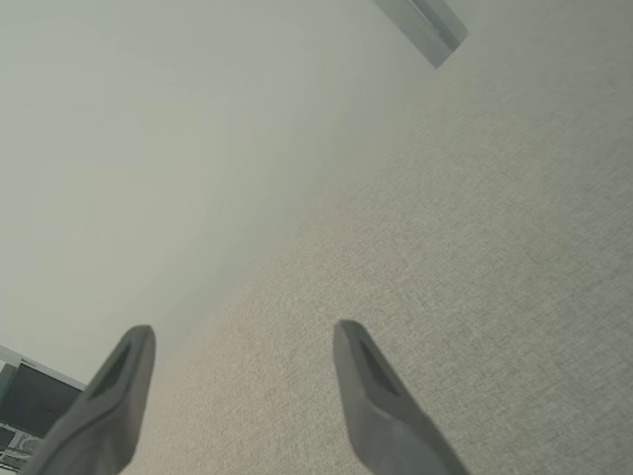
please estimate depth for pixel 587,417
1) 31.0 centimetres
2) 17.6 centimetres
2
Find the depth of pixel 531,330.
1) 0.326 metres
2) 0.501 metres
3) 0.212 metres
3
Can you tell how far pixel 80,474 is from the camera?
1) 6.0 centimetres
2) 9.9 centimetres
1
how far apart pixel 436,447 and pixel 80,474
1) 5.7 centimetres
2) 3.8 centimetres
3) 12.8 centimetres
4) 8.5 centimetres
1
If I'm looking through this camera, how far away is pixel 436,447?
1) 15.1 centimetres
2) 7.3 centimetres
2
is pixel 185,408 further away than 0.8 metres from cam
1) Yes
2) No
2
